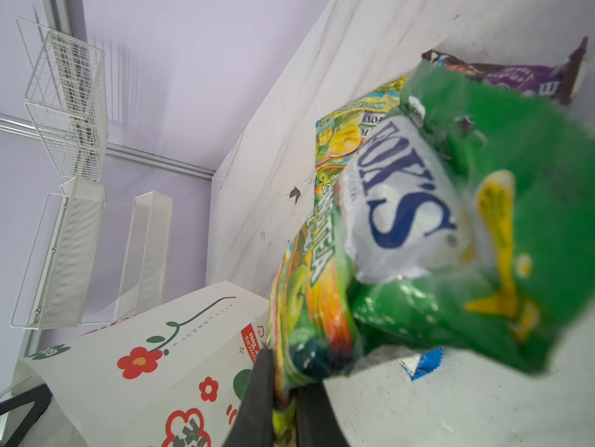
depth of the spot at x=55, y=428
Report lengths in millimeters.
279 millimeters
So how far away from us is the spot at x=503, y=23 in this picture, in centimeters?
19.5 centimeters
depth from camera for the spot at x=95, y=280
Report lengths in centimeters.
65.6 centimeters
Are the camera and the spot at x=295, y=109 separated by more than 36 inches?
no
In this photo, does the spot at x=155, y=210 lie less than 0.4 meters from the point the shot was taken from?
no
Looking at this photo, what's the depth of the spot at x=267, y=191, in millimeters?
500 millimeters
